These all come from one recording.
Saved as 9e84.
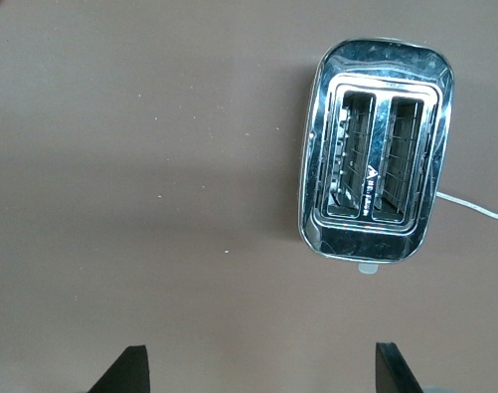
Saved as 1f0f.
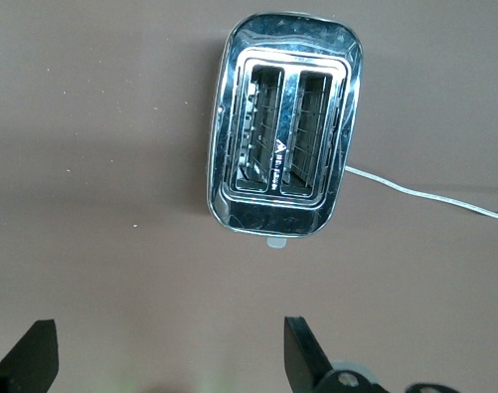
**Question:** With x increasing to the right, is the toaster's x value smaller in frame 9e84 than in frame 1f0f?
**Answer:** No.

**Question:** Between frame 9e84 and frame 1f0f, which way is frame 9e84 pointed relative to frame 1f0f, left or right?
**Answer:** Left.

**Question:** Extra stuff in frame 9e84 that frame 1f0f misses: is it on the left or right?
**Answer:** Left.

